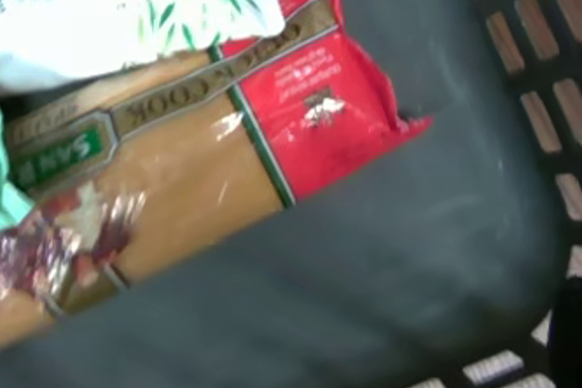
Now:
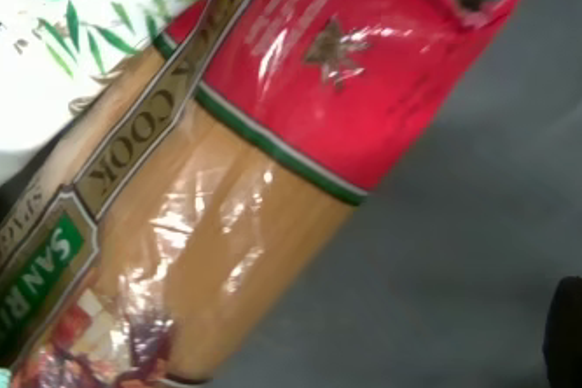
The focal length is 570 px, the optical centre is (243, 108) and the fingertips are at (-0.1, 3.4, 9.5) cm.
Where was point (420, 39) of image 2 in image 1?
[370, 122]
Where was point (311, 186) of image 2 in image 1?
[268, 180]
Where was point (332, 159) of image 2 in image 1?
[288, 170]
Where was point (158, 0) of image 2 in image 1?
[231, 26]
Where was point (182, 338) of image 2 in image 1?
[136, 244]
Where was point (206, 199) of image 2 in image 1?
[203, 158]
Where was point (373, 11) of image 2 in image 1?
[353, 94]
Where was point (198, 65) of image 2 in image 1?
[237, 74]
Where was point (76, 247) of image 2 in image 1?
[93, 151]
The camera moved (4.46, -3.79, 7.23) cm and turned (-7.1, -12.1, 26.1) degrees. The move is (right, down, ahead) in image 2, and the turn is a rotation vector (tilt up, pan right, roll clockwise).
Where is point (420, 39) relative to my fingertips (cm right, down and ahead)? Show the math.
Same point in image 1: (370, 122)
Lens distortion: small
Corrected for the turn = (370, 122) rotated by (7.1, 12.1, -26.1) degrees = (479, -39)
Shift in y = -39 - 39 = -78 px
Pixels from centre = -39 - 108 = -147 px
Depth = (focal length * move down - pixels from centre * move ahead) / shift = (570 * (-3.79) - (-147) * 7.23) / (-78) = (-2160.3 - (-1062.81)) / (-78) = -1097.49 / (-78) = 14.1 cm
Right of the camera = (x - centre x) * depth / focal length = (420 - 243) * 14.1 / 570 = 4.4 cm
Down from the camera = (y - centre y) * depth / focal length = (39 - 108) * 14.1 / 570 = -1.7 cm
Offset = (right, down, depth) - fingertips = (4.4, -1.7, 14.1) - (-0.1, 3.4, 9.5) = (4.5, -5.1, 4.6) cm
Between the fingers? no
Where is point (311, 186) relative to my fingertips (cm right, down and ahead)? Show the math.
Same point in image 1: (268, 180)
Lens distortion: small
Corrected for the turn = (268, 180) rotated by (7.1, 12.1, -26.1) degrees = (401, 66)
Shift in y = 66 - 186 = -120 px
Pixels from centre = 66 - 108 = -42 px
Depth = (focal length * move down - pixels from centre * move ahead) / shift = (570 * (-3.79) - (-42) * 7.23) / (-120) = (-2160.3 - (-303.66)) / (-120) = -1856.64 / (-120) = 15.5 cm
Right of the camera = (x - centre x) * depth / focal length = (311 - 243) * 15.5 / 570 = 1.8 cm
Down from the camera = (y - centre y) * depth / focal length = (186 - 108) * 15.5 / 570 = 2.1 cm
Offset = (right, down, depth) - fingertips = (1.8, 2.1, 15.5) - (-0.1, 3.4, 9.5) = (1.9, -1.3, 6.0) cm
Between the fingers? no
